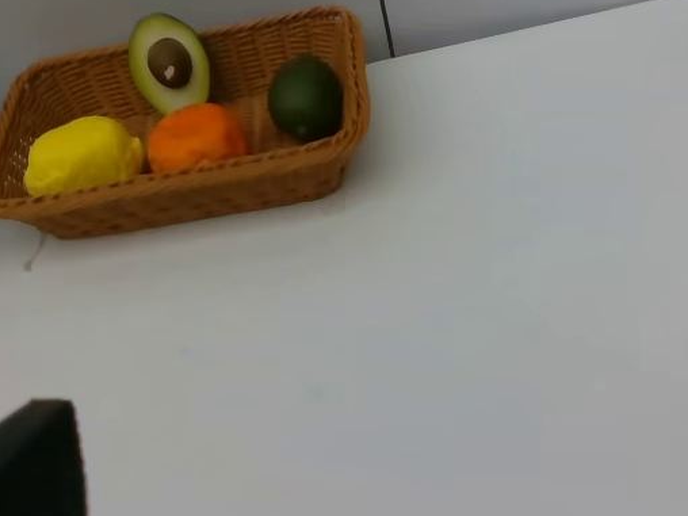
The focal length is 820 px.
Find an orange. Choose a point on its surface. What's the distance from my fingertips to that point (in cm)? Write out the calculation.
Where the fingertips would meet: pixel (388, 427), depth ≈ 12.0 cm
Orange: pixel (197, 134), depth ≈ 59.6 cm
Ahead = object depth − fingertip depth = 59.6 − 12.0 = 47.6 cm
Right of the fingertips ≈ -12.8 cm
Down from the fingertips ≈ -9.3 cm
Total distance = √(ahead² + right² + down²) = √(47.6² + (-12.8)² + (-9.3)²) = 50.2 cm
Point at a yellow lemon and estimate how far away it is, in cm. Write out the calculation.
Location: (88, 152)
Opposite edges: (29, 163), (139, 142)
Apparent size = √((139 − 29)² + (163 − 142)²) = 112 px
Actual size ≈ 8.0 cm
Distance from the camera = focal length × actual size ÷ apparent size = 820 × 8.0 ÷ 112 = 58.6 cm
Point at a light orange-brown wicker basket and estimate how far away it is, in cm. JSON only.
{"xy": [61, 90], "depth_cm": 70.0}
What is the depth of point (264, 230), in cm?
59.4
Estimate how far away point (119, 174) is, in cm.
62.2
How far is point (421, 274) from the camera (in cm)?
53.9
